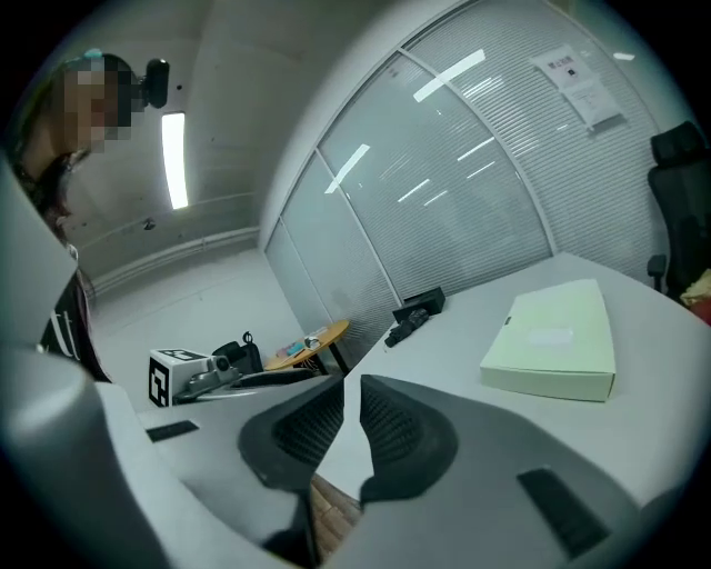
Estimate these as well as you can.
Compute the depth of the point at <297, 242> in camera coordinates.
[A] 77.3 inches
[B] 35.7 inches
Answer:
A
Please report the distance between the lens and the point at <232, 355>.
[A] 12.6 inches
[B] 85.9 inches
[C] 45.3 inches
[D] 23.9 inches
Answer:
C
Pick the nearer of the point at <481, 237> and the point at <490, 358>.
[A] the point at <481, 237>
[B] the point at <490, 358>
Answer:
B
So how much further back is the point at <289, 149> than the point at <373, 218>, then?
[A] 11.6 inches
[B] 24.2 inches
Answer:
A
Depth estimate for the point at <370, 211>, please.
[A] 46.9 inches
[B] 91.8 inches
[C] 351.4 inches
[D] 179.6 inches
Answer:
A
